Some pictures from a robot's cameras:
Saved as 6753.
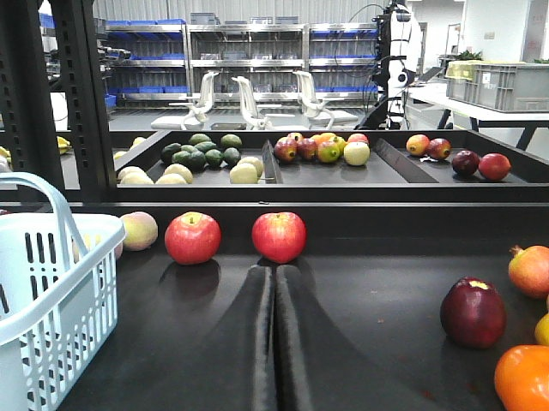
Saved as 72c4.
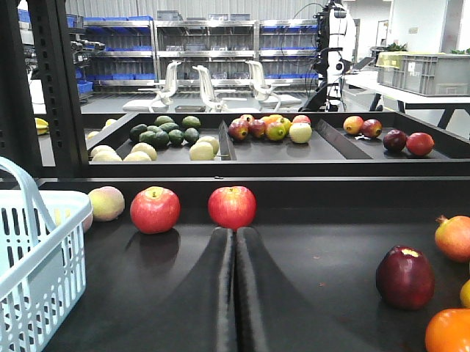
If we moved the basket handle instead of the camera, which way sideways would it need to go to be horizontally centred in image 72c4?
right
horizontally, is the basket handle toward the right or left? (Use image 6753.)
left
